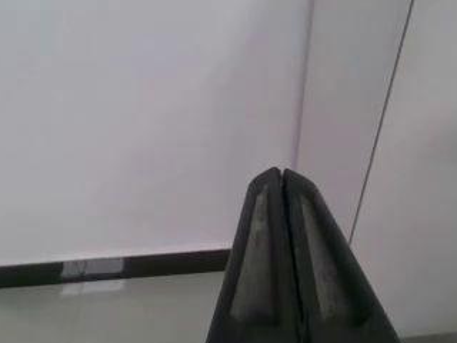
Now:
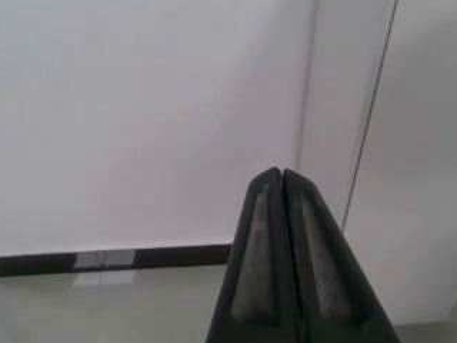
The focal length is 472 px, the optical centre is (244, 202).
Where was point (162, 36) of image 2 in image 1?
[140, 15]
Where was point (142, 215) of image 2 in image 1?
[125, 219]
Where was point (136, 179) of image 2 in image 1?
[117, 180]
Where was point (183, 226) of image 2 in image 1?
[171, 231]
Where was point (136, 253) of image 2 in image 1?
[124, 261]
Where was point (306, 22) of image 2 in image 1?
out of view
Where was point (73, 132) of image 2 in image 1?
[44, 128]
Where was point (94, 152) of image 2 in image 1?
[69, 150]
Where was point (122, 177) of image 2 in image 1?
[101, 178]
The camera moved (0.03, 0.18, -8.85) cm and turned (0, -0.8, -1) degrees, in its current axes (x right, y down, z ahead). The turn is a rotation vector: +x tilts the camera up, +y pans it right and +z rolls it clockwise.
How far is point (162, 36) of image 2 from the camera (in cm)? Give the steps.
In image 1: (140, 15)
Lens distortion: small
With the camera's turn undone = (140, 15) rotated by (0, 0.8, 1) degrees = (150, 14)
Shift in y = 14 - 36 = -22 px
Pixels from centre = 14 - 202 = -188 px
Depth = (focal length * move down - pixels from centre * move ahead) / shift = (472 * 0.18 - (-188) * (-8.85)) / (-22) = (84.96 - 1663.8) / (-22) = -1578.84 / (-22) = 71.8 cm
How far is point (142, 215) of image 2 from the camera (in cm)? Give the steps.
In image 1: (125, 219)
Lens distortion: small
With the camera's turn undone = (125, 219) rotated by (0, 0.8, 1) degrees = (132, 217)
Shift in x = 132 - 142 = -10 px
Pixels from centre = 132 - 244 = -112 px
Depth = (focal length * move right - pixels from centre * move ahead) / shift = (472 * 0.03 - (-112) * (-8.85)) / (-10) = (14.16 - 991.2) / (-10) = -977.04 / (-10) = 97.7 cm
